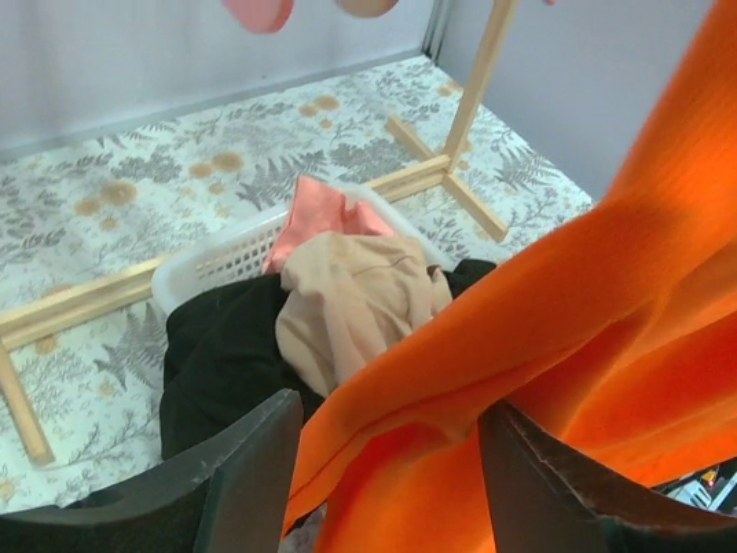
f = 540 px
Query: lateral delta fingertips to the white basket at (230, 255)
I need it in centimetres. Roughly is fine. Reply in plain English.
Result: 16 cm to the left to line up with the white basket at (230, 255).
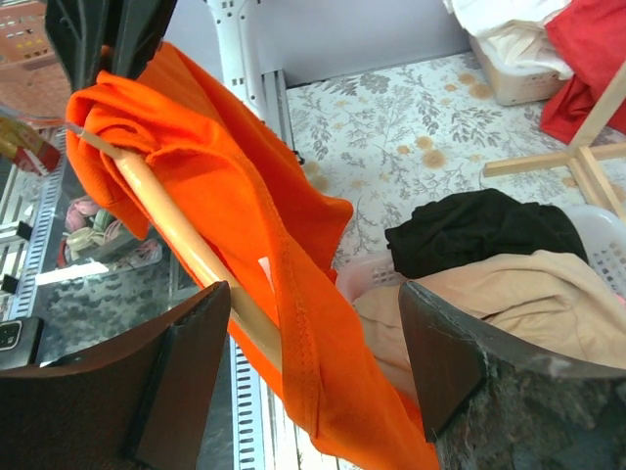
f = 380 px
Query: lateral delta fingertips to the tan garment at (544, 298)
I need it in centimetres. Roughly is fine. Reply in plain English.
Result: 21 cm to the right to line up with the tan garment at (544, 298).
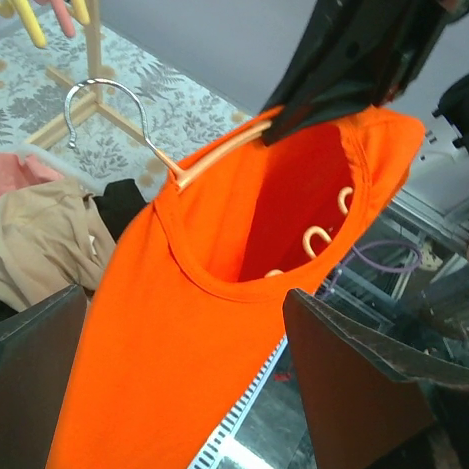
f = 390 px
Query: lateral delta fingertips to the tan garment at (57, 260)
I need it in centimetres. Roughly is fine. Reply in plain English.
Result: 17 cm to the left to line up with the tan garment at (57, 260).
